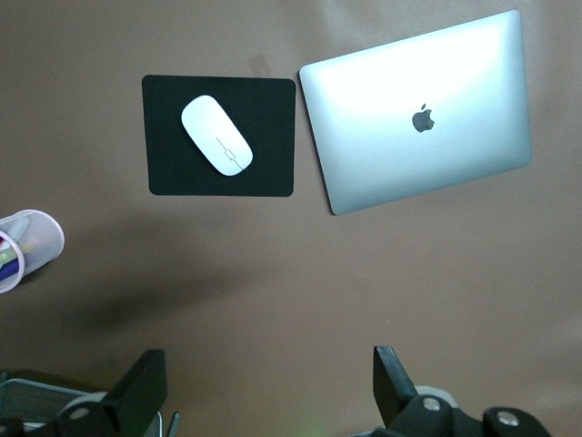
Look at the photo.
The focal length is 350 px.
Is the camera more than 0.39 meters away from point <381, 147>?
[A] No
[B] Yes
B
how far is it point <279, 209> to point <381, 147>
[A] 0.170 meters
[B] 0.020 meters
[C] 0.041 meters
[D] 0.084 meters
A
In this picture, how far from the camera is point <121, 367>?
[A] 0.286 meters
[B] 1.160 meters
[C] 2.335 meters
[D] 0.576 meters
D
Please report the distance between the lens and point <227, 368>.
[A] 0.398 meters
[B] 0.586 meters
B
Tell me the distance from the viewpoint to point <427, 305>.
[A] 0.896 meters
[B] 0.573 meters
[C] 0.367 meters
B
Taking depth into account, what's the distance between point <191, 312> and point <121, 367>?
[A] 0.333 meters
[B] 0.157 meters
B
